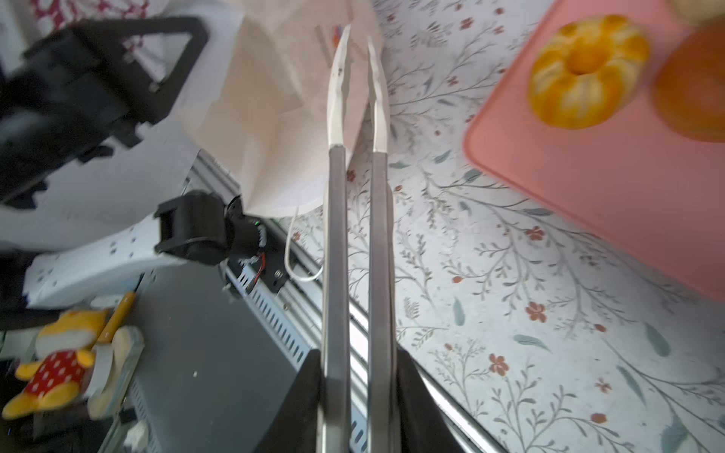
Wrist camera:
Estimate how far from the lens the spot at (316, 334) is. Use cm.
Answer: 36.4
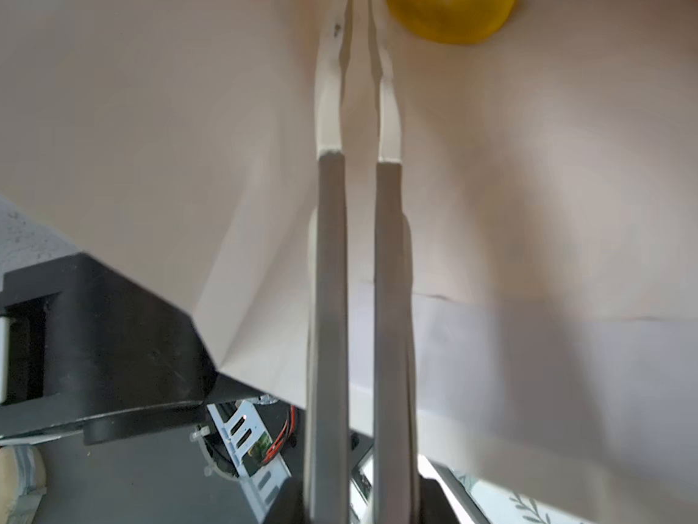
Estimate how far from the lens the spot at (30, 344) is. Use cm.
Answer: 17.9
